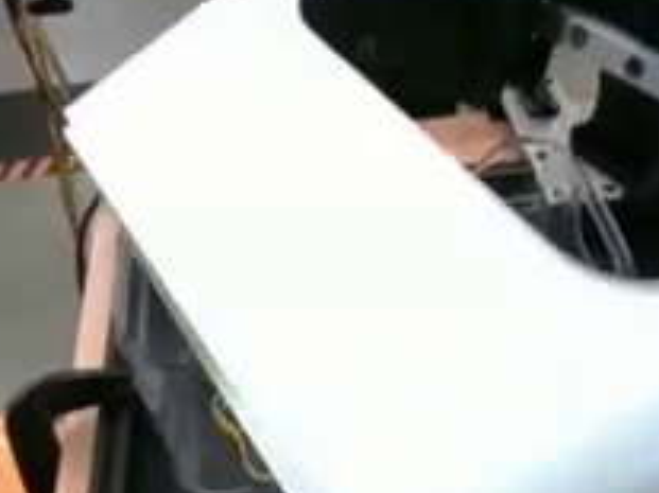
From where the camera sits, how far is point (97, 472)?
0.54 meters

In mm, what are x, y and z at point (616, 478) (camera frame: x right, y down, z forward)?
(39, 32, 140)

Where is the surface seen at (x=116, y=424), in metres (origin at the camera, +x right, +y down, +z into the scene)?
(-0.121, 0.101, 0.574)

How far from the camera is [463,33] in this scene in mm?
299

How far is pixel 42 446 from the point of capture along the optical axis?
577mm

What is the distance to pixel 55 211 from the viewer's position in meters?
2.47

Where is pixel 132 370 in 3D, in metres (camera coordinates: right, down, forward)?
(-0.118, 0.074, 0.610)

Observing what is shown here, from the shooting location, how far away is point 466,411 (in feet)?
0.49

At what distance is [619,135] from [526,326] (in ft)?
0.50

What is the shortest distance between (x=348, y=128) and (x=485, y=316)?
5.1 cm

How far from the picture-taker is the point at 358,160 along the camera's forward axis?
0.621ft

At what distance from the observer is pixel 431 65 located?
0.991 feet

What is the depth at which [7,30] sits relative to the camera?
3.42 metres

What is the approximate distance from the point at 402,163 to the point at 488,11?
0.12 metres

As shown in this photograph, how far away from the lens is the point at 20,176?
103.29 inches

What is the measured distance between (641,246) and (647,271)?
0.03 metres
